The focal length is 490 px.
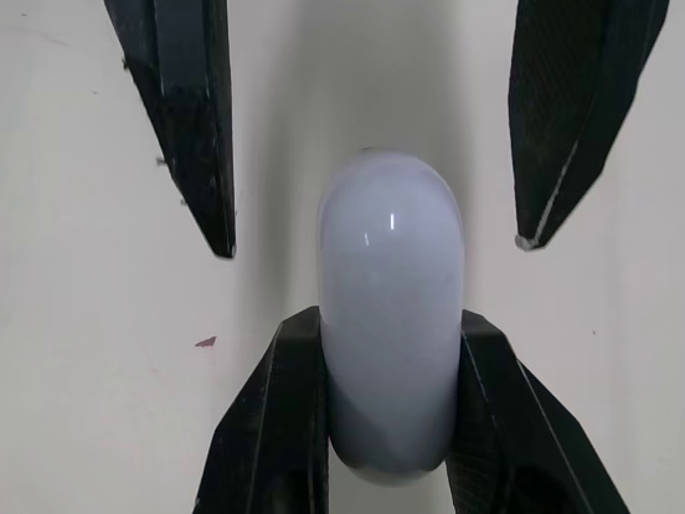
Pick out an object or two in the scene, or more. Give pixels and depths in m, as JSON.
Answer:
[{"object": "white earbud case", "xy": [389, 257], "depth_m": 0.065}]

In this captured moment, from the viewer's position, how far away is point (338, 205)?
0.07 m

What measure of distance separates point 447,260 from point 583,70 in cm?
3.6

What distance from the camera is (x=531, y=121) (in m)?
0.09

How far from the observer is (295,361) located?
0.229ft

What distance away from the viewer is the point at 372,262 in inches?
2.57

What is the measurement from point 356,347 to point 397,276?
0.01 m

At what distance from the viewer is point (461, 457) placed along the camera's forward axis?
72 millimetres

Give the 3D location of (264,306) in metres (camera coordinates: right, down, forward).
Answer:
(-0.027, 0.017, 0.166)

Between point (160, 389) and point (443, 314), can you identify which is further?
point (160, 389)

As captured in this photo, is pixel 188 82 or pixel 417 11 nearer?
pixel 188 82

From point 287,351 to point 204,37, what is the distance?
0.154 ft

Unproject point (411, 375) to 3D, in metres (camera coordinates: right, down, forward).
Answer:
(0.010, 0.017, 0.068)

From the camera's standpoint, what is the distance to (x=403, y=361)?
6.7cm

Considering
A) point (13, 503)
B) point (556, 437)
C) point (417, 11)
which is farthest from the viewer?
point (417, 11)

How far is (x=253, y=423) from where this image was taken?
62 mm

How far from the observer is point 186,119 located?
0.228ft

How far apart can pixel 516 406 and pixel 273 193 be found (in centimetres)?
12.7
